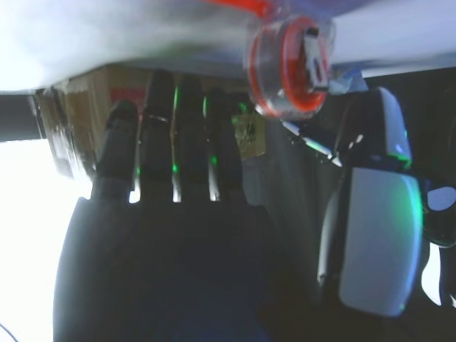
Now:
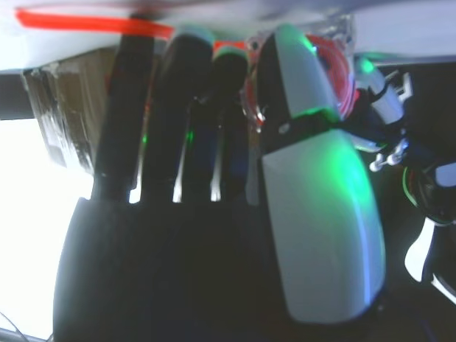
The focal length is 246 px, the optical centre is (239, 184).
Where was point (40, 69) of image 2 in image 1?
[51, 88]
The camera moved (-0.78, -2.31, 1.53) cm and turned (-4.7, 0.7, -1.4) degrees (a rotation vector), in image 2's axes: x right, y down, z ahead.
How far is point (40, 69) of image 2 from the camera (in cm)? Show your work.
In image 1: (51, 88)
Lens distortion: too large to triangulate
Depth ≈ 34.9 cm
